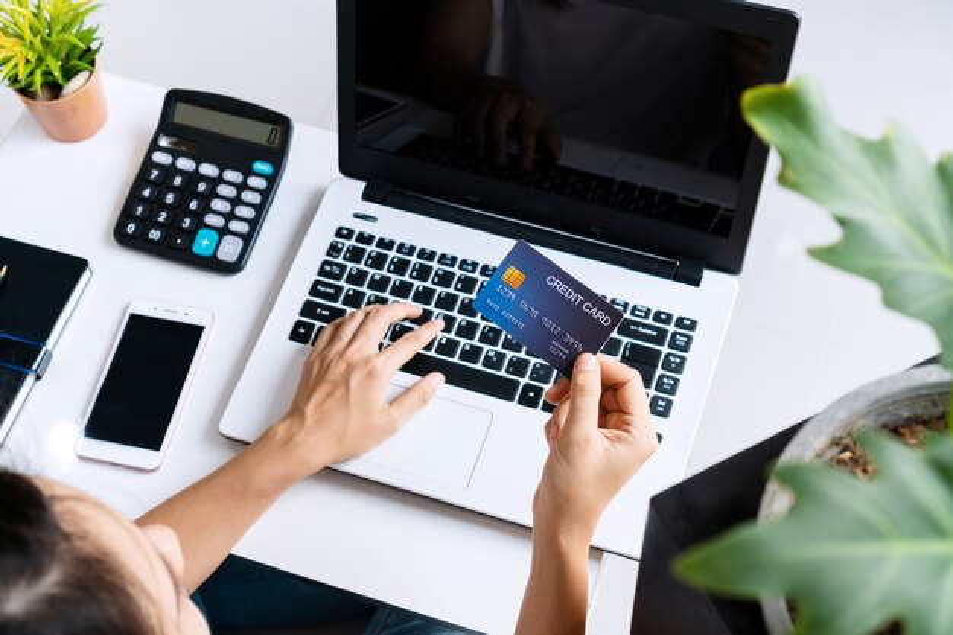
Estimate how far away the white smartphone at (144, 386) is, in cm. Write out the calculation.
Opposite edges: (172, 305), (115, 465)
Actual size across the view ≈ 16.8 cm
Size in the image = sqrt((172 - 115)^2 + (465 - 305)^2) = 170 px
Focal length ≈ 1060 px
Distance from the camera = focal length * actual size / size in the image = 1060 * 16.8 / 170 = 104.8 cm
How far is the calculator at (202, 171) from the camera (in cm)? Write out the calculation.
Opposite edges: (237, 98), (174, 262)
Actual size across the view ≈ 18.6 cm
Size in the image = sqrt((237 - 174)^2 + (262 - 98)^2) = 176 px
Distance from the camera = focal length * actual size / size in the image = 1060 * 18.6 / 176 = 112.0 cm
